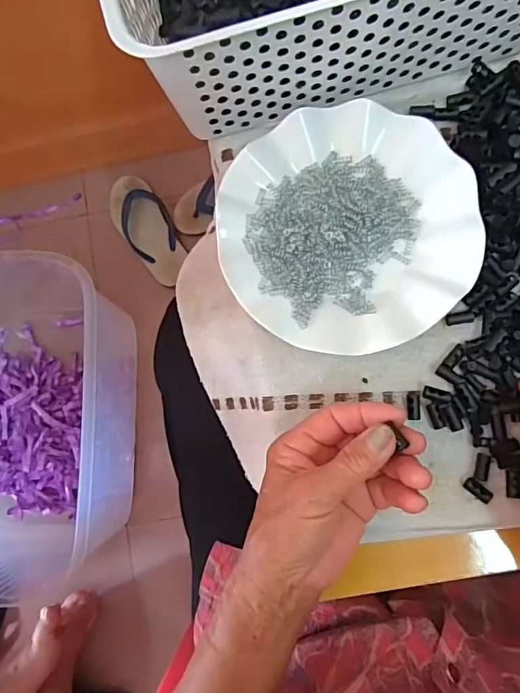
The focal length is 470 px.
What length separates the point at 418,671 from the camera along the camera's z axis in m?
0.307

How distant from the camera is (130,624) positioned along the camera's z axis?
81.2 cm

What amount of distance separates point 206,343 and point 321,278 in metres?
0.130

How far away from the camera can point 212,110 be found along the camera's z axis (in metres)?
0.345

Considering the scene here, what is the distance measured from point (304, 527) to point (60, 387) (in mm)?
713

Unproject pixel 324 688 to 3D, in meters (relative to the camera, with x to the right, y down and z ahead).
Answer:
(0.046, 0.244, 0.333)

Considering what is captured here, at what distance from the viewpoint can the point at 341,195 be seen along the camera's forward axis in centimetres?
35.3

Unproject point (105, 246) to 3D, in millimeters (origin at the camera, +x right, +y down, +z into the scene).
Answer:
(-297, -192, 912)

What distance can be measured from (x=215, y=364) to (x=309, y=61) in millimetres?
240

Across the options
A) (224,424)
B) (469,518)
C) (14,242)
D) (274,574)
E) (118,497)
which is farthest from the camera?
(14,242)

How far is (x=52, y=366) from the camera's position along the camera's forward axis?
877 mm

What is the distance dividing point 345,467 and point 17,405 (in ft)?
2.450

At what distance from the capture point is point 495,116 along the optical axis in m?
0.336

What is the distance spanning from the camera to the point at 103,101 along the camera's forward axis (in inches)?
34.41

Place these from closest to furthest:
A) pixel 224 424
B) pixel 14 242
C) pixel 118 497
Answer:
pixel 224 424 → pixel 118 497 → pixel 14 242

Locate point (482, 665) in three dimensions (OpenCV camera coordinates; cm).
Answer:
(15.3, 21.8, 31.8)

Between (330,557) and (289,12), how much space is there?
32.5 cm

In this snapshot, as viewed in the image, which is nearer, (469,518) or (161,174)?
(469,518)

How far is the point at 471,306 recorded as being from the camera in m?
0.340

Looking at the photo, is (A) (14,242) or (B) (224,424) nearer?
(B) (224,424)

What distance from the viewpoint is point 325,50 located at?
0.307 meters

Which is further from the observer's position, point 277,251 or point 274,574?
point 277,251

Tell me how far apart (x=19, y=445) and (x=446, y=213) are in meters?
0.795
